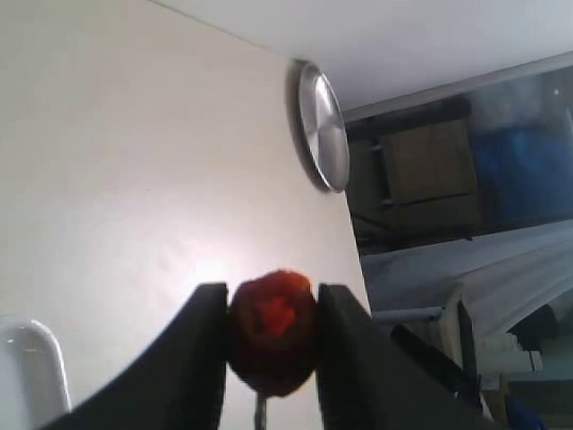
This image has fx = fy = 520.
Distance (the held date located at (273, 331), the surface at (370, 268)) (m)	2.32
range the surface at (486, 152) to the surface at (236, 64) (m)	3.29
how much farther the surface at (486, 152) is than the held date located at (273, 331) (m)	3.47
